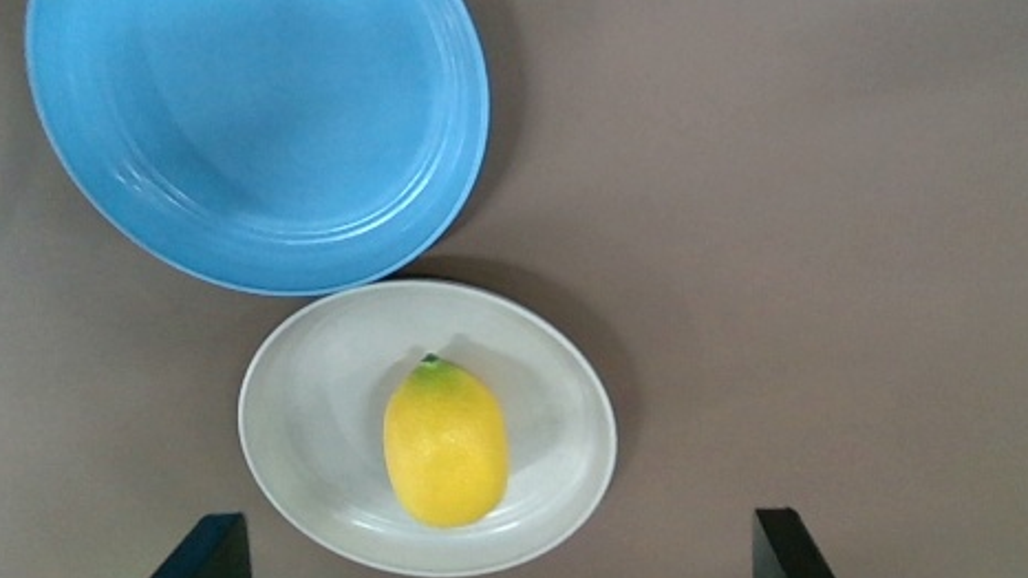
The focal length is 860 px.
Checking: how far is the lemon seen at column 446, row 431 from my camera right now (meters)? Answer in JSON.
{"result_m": 0.402}
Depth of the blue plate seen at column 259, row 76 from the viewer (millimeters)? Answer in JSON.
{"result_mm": 379}
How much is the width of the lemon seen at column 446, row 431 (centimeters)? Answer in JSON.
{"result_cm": 5.8}
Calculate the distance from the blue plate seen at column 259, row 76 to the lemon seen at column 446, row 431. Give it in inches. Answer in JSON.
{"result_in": 7.2}
